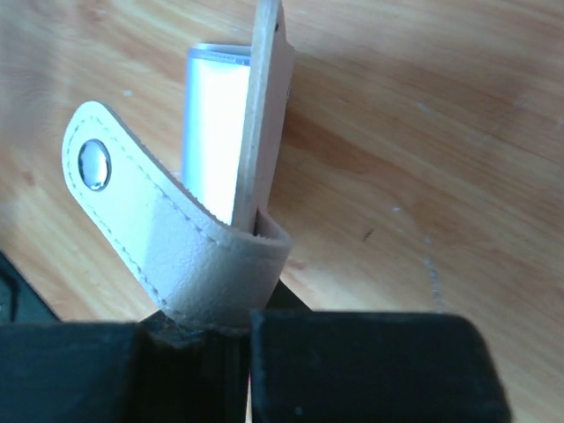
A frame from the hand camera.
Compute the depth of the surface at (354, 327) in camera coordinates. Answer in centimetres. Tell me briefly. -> The camera is separated from the surface at (354, 327) by 3.4 centimetres.
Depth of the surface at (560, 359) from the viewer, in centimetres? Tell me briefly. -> Along the camera's viewing axis, the surface at (560, 359) is 13.8 centimetres out.
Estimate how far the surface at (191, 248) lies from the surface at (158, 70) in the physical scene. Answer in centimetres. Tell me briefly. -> Measured point to point, the surface at (158, 70) and the surface at (191, 248) are 17.7 centimetres apart.
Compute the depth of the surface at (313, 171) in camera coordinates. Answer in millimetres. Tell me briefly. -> Looking through the camera, the surface at (313, 171) is about 172 millimetres away.
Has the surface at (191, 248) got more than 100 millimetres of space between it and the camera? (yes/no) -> No.
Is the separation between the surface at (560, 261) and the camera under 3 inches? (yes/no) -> No.
